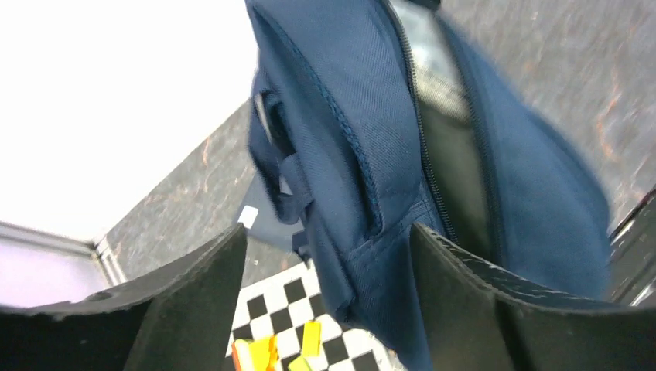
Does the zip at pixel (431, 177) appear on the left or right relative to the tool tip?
right

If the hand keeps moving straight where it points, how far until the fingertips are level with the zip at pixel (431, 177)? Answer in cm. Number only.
1.9

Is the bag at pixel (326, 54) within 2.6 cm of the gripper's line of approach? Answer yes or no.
no

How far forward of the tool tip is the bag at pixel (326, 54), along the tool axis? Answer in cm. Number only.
4.8

